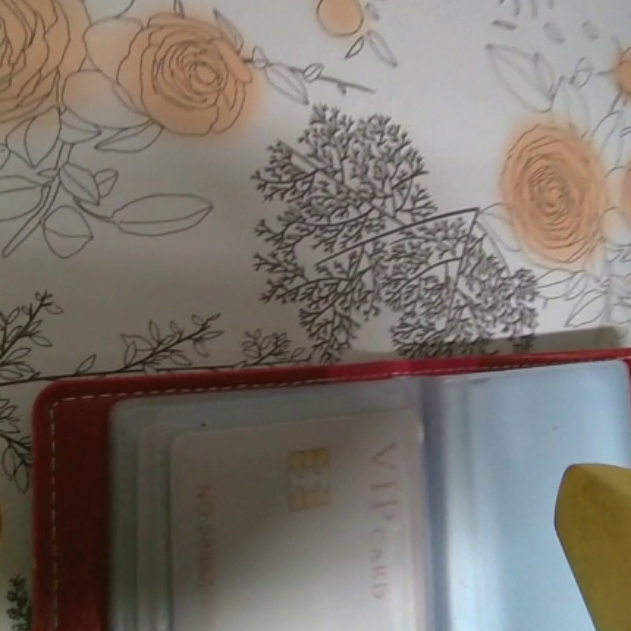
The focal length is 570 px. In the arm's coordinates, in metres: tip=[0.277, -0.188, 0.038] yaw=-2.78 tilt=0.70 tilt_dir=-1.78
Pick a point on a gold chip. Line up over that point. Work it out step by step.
Gold chip: pixel (294, 504)
Going straight down, the gripper lands at: (249, 477)
Offset right in the image ≈ 0.010 m
Offset up in the image ≈ -0.006 m
Image right, in the arm's axes = (cos(yaw), sin(yaw)) = (cos(-2.78), sin(-2.78)) = (-0.935, -0.354)
Image up, in the arm's axes = (-sin(yaw), cos(yaw)) = (0.354, -0.935)
Move = offset right × image right + offset up × image up = 0.010 × (-0.935, -0.354) + (-0.006) × (0.354, -0.935) = (-0.011, 0.002) m
Goal = tip + move = (0.277, -0.188) + (-0.011, 0.002) = (0.266, -0.186) m
Length of the move = √((-0.011)² + 0.002²) = 0.011 m
Already lined up (within 0.02 m)? 0.011 < 0.02, so yes
